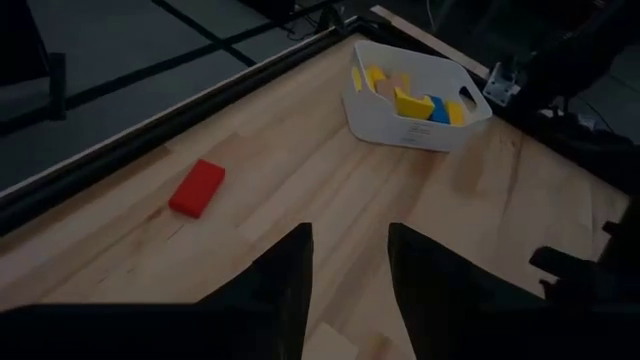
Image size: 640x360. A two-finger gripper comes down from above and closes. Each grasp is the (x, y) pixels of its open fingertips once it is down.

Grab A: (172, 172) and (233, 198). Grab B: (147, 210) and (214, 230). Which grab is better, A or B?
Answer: A

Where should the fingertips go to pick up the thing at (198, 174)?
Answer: [[174, 181], [223, 200]]

